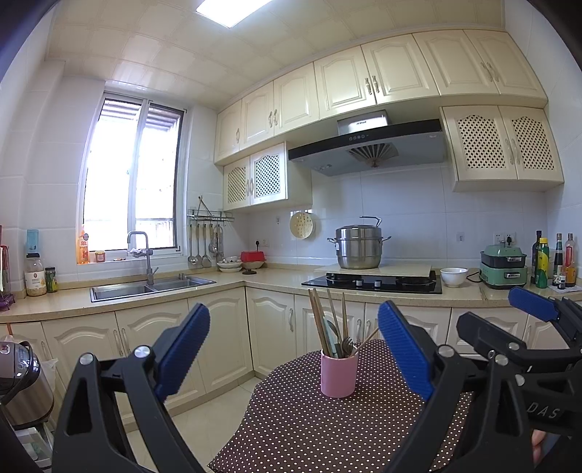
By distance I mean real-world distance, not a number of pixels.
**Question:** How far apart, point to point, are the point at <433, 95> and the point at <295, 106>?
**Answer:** Around 3 ft

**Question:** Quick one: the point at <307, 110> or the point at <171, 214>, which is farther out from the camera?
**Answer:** The point at <171, 214>

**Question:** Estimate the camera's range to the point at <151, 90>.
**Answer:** Around 4 ft

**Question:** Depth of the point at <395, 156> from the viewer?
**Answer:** Around 4 ft

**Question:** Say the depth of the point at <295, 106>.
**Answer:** Around 4 ft

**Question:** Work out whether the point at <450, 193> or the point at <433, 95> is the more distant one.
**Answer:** The point at <450, 193>

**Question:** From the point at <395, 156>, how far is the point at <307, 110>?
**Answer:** Around 2 ft

